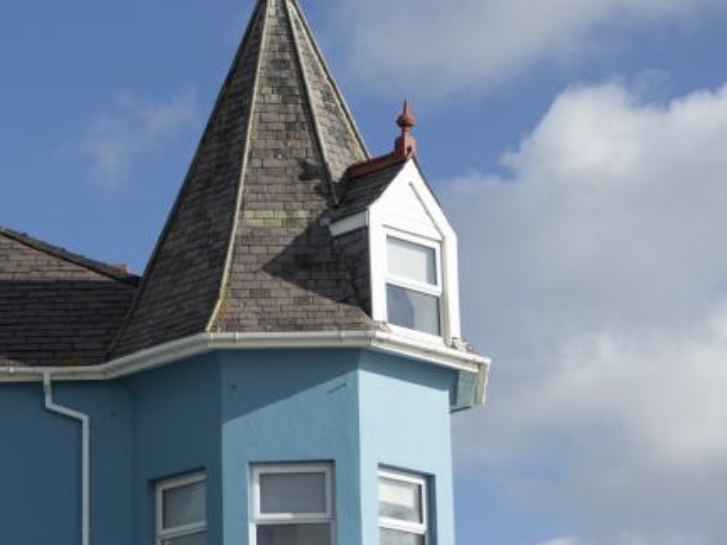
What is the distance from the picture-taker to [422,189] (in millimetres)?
30222

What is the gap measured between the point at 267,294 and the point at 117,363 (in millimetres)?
2155

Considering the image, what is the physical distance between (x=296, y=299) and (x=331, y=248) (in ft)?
3.64

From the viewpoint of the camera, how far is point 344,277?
2923cm

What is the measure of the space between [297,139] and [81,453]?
533cm

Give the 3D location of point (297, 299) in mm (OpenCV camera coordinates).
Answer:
(-840, 344, 28808)

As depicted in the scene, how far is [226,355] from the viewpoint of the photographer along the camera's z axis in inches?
1113

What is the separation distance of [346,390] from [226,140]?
483 centimetres

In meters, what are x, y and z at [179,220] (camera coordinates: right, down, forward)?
(-2.54, -0.72, 31.12)

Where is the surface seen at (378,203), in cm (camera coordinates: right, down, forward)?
(20, -90, 2948)

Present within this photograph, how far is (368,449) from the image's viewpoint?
28073mm

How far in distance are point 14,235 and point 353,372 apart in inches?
282

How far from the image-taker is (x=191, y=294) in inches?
1158

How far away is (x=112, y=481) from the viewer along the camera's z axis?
29.0 meters

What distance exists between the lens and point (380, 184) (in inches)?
1180

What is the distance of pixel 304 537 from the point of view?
27.8 meters

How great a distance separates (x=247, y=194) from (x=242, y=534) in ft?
16.5

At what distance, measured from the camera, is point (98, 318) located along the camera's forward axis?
30804mm
